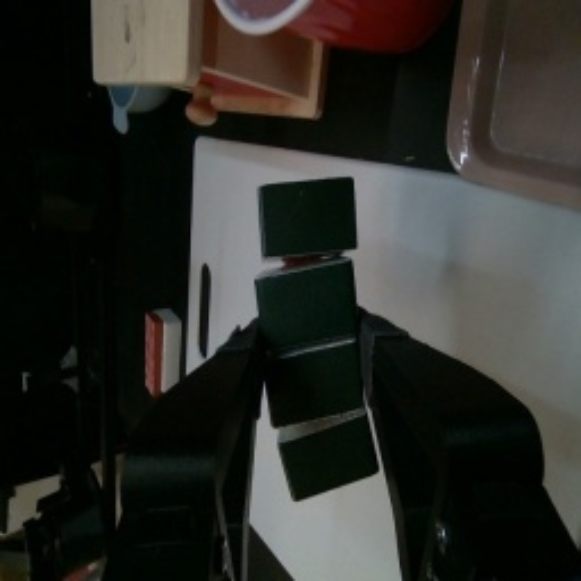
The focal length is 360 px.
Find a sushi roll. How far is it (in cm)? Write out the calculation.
Location: (307, 223)
Endpoints: (259, 221), (354, 214)
Span in the image = sqrt((354 - 259)**2 + (221 - 214)**2) = 95 px
Real span ~ 3.5 cm
Depth = focal length * real span / span in the image = 360 * 3.5 / 95 = 13.3 cm
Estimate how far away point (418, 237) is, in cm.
21.2
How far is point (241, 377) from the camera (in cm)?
9.6
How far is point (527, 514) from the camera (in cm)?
6.8
